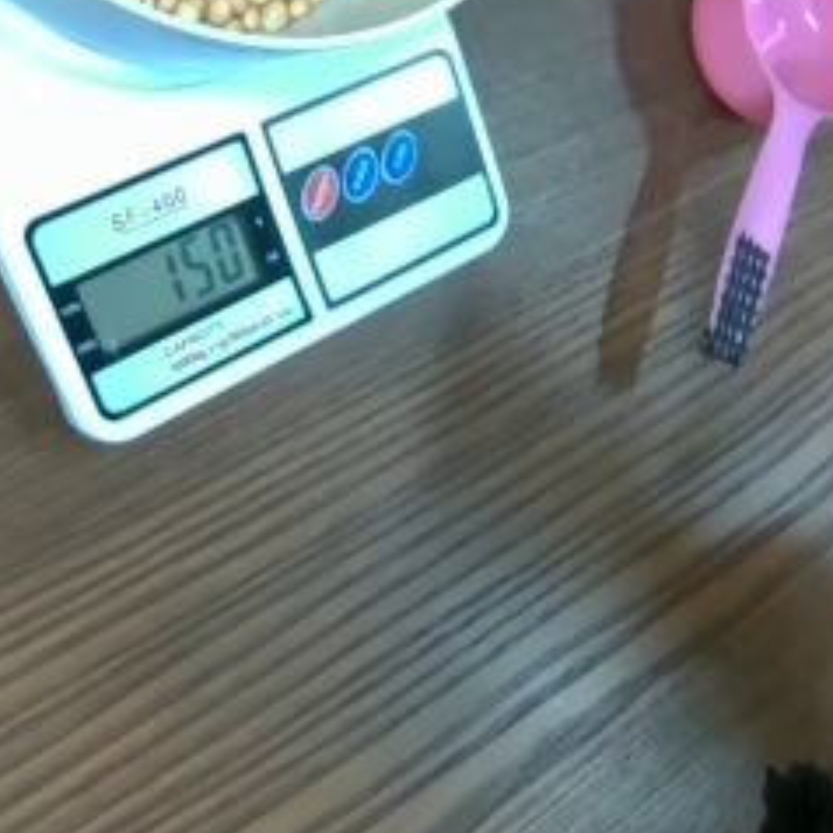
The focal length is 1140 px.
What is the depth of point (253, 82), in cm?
30.4
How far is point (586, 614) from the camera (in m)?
0.38
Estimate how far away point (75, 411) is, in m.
0.29
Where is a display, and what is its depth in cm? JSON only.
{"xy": [190, 271], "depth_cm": 30.1}
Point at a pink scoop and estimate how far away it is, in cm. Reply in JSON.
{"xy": [792, 1], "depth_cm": 40.7}
